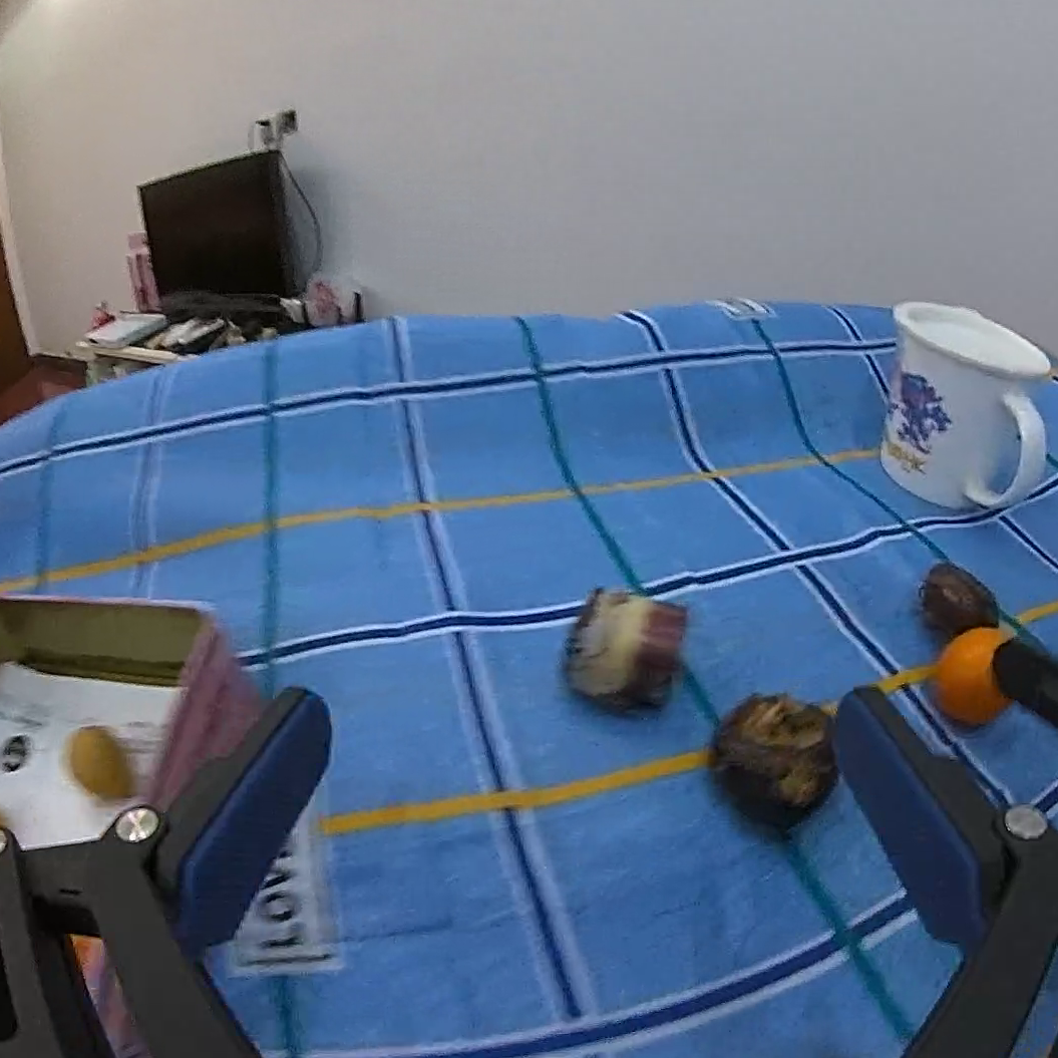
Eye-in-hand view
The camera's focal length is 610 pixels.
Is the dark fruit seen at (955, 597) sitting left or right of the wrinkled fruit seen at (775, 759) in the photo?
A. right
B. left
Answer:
A
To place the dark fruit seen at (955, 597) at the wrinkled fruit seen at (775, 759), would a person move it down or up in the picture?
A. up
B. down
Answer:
B
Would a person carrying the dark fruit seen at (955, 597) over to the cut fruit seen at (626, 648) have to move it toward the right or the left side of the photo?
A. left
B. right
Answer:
A
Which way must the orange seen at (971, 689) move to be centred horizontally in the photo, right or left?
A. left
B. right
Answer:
A
